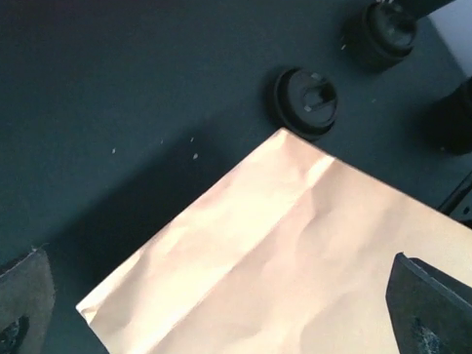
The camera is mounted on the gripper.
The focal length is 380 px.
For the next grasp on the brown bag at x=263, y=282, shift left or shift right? right
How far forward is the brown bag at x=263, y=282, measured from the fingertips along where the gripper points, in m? 0.118
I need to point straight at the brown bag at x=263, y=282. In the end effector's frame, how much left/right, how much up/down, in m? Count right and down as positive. 0.028, 0.122
